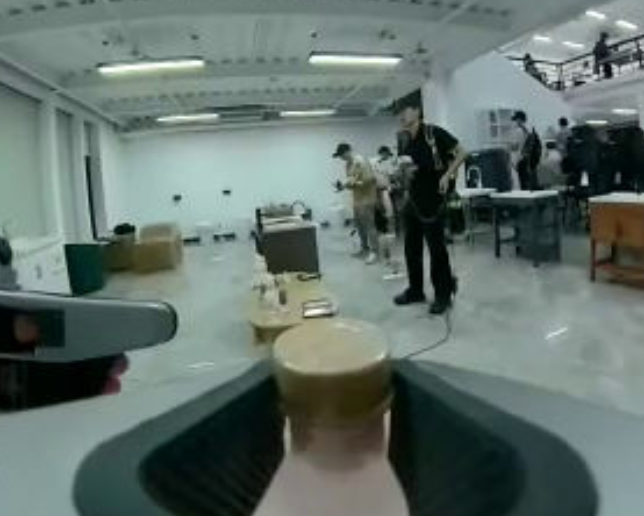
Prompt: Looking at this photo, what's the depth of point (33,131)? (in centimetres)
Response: It's 360.0 centimetres away.

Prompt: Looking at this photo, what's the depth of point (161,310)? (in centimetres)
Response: It's 19.7 centimetres away.

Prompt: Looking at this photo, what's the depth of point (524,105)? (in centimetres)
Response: It's 437.1 centimetres away.

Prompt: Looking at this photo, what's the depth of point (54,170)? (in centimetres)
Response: It's 394.8 centimetres away.

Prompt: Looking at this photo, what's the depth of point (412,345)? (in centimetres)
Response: It's 227.1 centimetres away.

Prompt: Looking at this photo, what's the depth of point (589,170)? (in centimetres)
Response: It's 309.1 centimetres away.

